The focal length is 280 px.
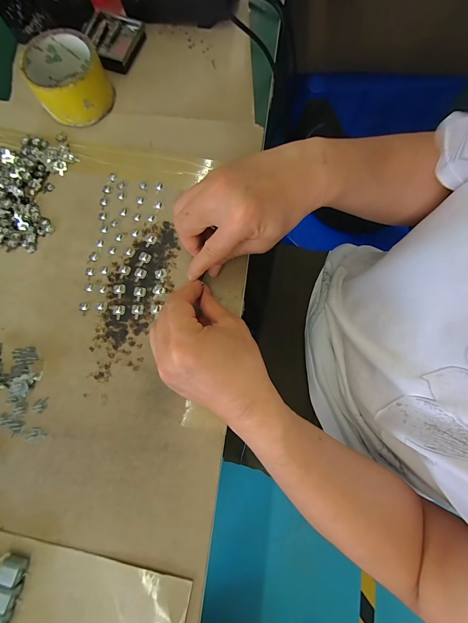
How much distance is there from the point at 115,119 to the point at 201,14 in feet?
0.593

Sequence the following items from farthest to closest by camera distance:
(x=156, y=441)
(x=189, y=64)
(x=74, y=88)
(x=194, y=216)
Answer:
(x=189, y=64)
(x=74, y=88)
(x=156, y=441)
(x=194, y=216)

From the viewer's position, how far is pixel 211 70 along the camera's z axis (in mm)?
362

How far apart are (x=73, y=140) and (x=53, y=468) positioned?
0.374 metres

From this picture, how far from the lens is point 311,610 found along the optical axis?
0.947 metres

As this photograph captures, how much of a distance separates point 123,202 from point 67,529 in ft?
1.118

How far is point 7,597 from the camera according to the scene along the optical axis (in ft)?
0.788

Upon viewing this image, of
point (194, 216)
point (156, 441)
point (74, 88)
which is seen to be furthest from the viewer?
point (74, 88)

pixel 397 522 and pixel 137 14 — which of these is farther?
pixel 137 14

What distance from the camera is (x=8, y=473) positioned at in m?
0.270

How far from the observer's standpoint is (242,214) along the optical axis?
0.723ft

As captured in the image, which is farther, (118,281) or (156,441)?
(118,281)

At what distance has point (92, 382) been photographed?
286 mm

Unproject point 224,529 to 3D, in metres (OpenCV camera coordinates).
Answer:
(-0.033, 0.772, 0.976)

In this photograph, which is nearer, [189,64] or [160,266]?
[160,266]

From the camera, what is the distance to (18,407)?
0.919ft

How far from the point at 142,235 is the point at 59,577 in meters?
0.338

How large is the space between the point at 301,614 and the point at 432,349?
47.39 inches

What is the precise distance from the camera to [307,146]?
24.9 centimetres

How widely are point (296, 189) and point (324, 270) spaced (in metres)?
0.228

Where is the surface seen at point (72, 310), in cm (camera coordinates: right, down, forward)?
(-17.5, -0.1, 29.9)

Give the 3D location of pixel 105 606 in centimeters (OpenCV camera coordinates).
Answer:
(-11.5, 26.3, 24.6)

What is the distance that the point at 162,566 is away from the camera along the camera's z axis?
0.254 meters
